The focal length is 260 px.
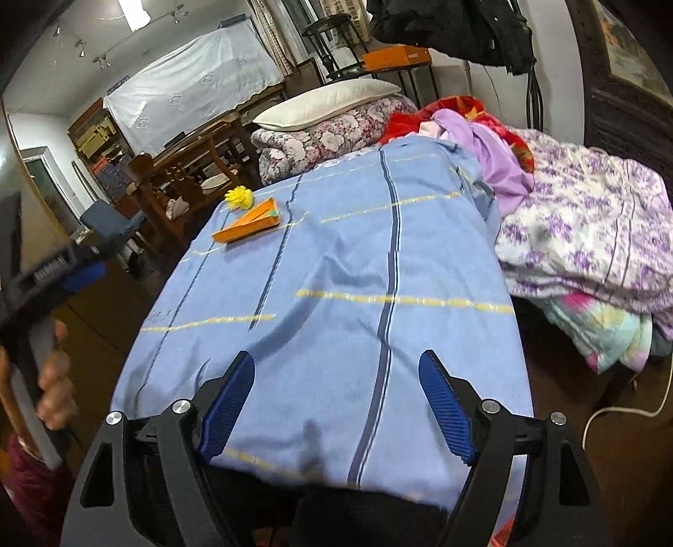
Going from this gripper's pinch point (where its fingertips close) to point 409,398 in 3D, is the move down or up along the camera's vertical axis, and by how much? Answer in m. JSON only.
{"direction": "down", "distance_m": 0.037}

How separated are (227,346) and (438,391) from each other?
21.5 cm

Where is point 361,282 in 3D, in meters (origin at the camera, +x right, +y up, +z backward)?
(0.021, 0.004, -0.227)

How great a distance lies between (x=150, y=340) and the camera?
0.306 meters

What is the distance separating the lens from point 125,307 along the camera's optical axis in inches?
36.16

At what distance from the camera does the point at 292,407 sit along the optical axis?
177 millimetres

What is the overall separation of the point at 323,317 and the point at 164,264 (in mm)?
2153

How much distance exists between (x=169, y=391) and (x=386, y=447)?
9.30 inches

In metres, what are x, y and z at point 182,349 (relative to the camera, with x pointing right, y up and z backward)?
(-0.187, -0.075, -0.265)

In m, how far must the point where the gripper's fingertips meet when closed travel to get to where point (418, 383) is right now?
0.068

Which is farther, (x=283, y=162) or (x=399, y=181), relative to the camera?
(x=283, y=162)

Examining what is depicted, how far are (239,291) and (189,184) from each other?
0.958 m

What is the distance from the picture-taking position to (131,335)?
2.805ft

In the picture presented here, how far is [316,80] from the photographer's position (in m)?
1.998

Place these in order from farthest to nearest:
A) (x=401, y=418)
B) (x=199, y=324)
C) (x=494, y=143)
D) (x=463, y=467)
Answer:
(x=494, y=143), (x=199, y=324), (x=401, y=418), (x=463, y=467)

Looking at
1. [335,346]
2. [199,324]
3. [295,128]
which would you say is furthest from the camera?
[295,128]

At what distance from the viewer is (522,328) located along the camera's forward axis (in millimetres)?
599

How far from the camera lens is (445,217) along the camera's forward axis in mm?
253

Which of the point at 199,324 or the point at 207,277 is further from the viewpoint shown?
the point at 207,277

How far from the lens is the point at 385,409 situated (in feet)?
0.515

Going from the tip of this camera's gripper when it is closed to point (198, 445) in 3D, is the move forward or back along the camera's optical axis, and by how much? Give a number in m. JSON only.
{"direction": "back", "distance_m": 0.071}

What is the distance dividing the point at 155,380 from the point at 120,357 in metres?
0.773

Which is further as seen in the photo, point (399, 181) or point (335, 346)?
point (399, 181)

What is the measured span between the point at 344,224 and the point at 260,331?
0.161 meters

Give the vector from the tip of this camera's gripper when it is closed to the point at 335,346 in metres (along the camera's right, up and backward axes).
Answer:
(-0.003, -0.010, -0.071)

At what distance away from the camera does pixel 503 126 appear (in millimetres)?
635

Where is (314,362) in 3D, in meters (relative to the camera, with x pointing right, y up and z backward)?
(-0.018, -0.059, -0.198)
